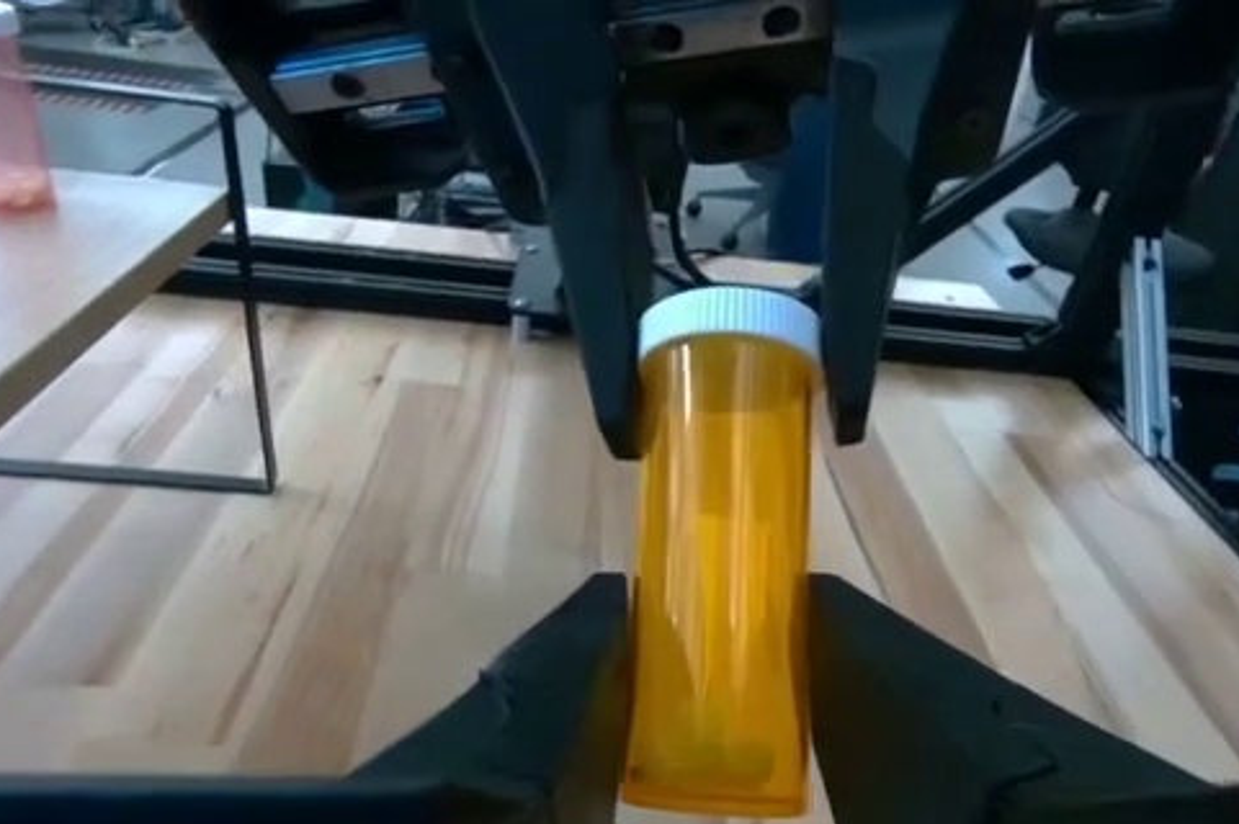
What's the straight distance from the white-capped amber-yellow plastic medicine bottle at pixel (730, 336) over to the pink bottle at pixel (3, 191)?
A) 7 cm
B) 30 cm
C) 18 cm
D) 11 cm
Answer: B
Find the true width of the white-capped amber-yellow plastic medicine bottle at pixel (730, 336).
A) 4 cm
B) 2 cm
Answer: B
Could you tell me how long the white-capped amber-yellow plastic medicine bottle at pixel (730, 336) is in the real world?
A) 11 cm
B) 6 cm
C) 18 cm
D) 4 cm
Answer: B
